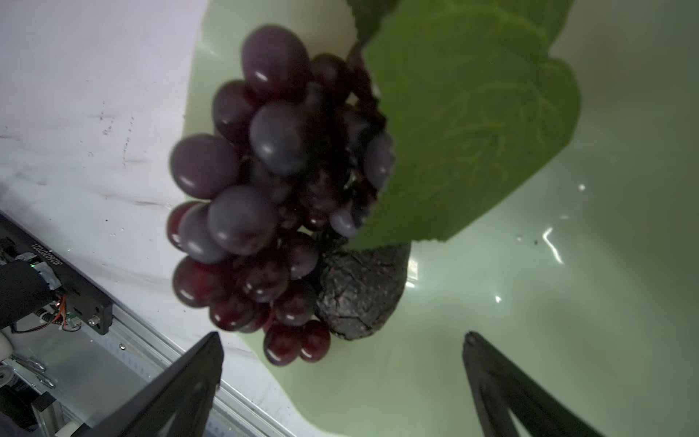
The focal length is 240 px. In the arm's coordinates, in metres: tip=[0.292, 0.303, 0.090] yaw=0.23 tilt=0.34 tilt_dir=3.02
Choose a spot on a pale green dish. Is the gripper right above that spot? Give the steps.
Pale green dish: pixel (569, 275)
Going straight down, the gripper lands at: (350, 311)
Offset right in the image ≈ 0.105 m
Offset up in the image ≈ 0.004 m
Image right, in the arm's axes = (cos(yaw), sin(yaw)) = (cos(0.23), sin(0.23)) = (0.974, 0.228)
Image up, in the arm's axes = (-sin(yaw), cos(yaw)) = (-0.228, 0.974)
Move = offset right × image right + offset up × image up = 0.105 × (0.974, 0.228) + 0.004 × (-0.228, 0.974) = (0.101, 0.028) m
Target = tip + move = (0.292, 0.303) + (0.101, 0.028) = (0.393, 0.331) m
Length of the move = √(0.101² + 0.028²) = 0.105 m
Lined up (within 0.02 m)? 0.105 ≥ 0.02, so no
